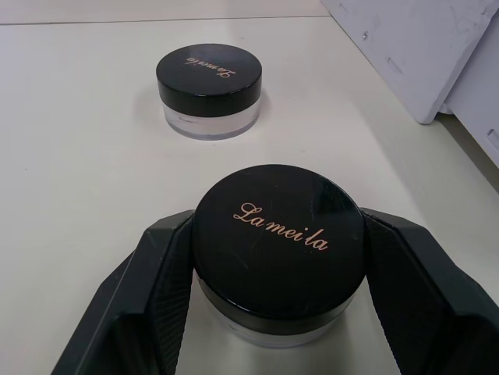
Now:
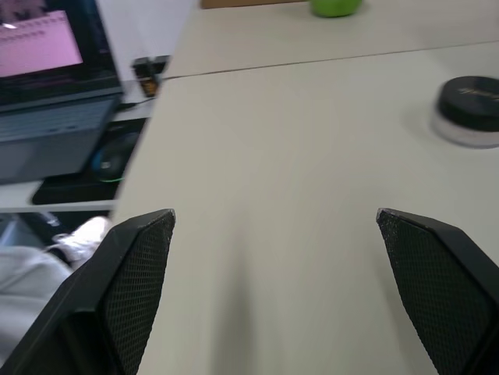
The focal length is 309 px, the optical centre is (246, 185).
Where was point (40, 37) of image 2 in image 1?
out of view
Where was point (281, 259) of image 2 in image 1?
out of view
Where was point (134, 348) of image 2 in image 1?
on the gripper
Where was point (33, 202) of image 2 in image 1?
out of view
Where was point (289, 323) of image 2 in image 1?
out of view
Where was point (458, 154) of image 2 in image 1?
[181, 150]
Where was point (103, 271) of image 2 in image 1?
on the gripper
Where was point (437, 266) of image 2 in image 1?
on the gripper
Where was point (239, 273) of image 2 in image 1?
out of view
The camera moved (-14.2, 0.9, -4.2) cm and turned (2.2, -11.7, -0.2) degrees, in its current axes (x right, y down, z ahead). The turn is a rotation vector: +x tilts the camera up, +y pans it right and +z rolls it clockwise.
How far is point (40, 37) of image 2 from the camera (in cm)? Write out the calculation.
In image 1: out of view, so can't triangulate
Depth by eye ≈ 63.5 cm
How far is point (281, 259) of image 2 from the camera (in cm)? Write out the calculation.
In image 1: out of view, so can't triangulate
Depth by eye ≈ 16.2 cm
